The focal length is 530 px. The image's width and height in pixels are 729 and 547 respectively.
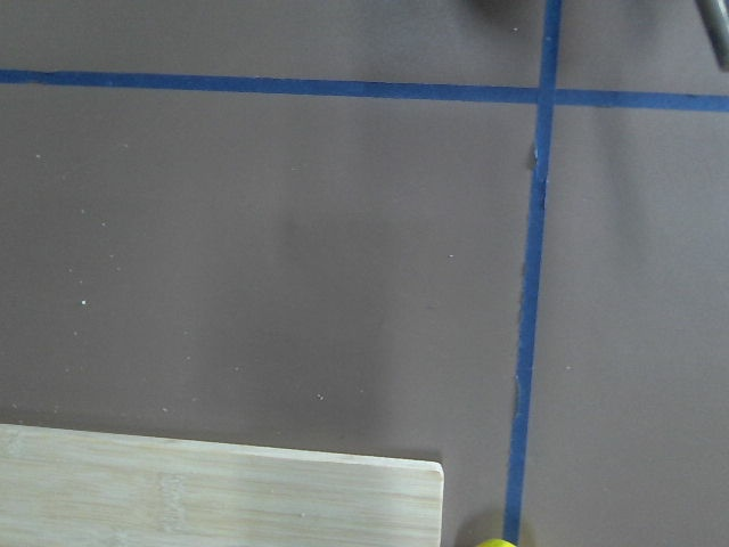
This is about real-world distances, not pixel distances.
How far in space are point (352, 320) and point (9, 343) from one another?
24.2cm

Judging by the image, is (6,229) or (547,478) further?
(6,229)

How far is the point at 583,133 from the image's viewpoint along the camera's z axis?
33.1 cm

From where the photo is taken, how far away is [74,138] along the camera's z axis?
363 millimetres

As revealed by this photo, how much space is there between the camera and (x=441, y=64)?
339mm

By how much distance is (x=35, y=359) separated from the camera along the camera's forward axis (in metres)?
0.36

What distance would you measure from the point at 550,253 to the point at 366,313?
0.405 feet

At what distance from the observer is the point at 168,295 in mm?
356

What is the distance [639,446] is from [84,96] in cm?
43.2

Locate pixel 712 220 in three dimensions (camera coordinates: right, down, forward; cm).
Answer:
(21.4, -3.2, 32.5)

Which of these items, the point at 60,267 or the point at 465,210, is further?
the point at 60,267

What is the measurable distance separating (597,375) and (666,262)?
0.270ft

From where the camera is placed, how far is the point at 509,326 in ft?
1.10

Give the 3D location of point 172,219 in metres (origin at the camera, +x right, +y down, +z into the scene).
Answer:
(-0.131, -0.035, 0.356)

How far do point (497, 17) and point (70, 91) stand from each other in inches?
11.49

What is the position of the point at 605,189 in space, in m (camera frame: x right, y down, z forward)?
(0.150, -0.051, 0.330)

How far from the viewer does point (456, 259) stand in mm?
338

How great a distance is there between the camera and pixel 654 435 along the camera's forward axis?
1.075ft

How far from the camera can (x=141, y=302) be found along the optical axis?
0.36 meters

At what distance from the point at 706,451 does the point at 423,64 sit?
301mm

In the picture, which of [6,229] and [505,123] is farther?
[6,229]
